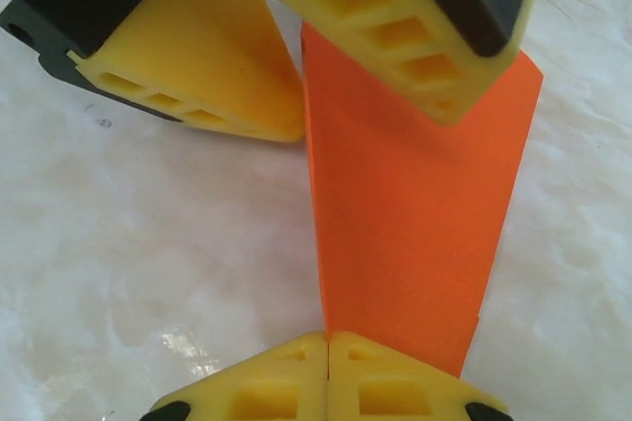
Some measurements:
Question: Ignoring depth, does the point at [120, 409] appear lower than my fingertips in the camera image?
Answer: Yes.

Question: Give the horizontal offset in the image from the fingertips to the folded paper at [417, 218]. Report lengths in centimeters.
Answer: Right by 2.7 cm.

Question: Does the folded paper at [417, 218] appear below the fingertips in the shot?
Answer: No.

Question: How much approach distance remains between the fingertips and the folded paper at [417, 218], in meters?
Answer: 0.050 m.

